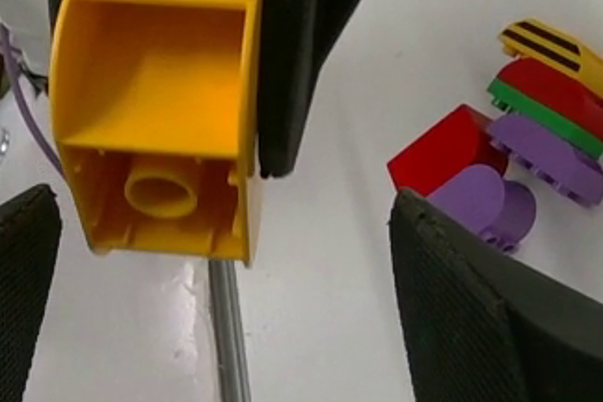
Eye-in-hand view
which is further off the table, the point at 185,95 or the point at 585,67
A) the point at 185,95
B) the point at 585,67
A

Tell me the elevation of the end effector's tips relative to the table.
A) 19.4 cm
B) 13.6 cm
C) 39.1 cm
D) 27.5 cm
D

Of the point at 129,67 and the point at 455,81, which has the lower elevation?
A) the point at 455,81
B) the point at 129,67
A

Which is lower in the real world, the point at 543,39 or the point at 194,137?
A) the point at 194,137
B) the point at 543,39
B

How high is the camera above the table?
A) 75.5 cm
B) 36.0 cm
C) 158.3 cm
B

